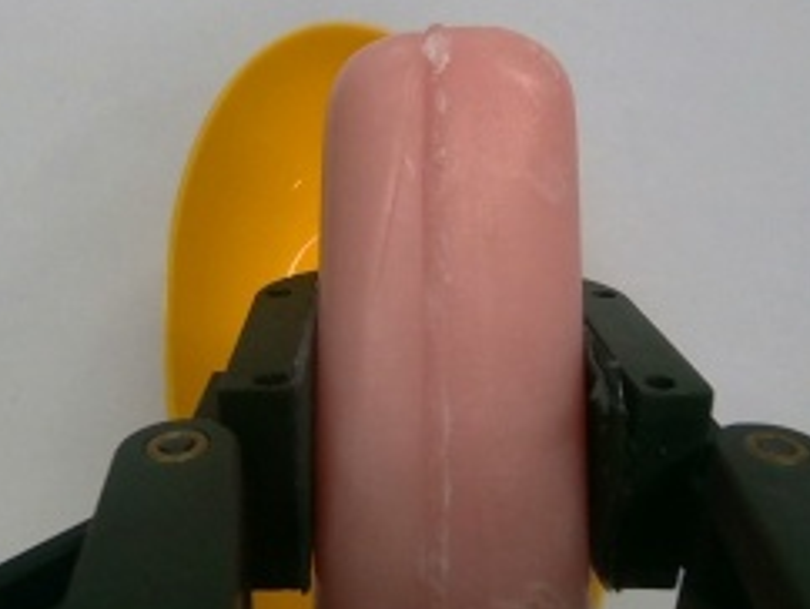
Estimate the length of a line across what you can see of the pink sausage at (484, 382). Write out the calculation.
Real size ≈ 2.7 cm
Edges: (320, 387), (581, 380)
Size in pixels = √((581 - 320)² + (387 - 380)²) = 261 px
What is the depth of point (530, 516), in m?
0.067
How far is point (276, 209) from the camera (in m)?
0.148
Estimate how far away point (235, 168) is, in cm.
13.8
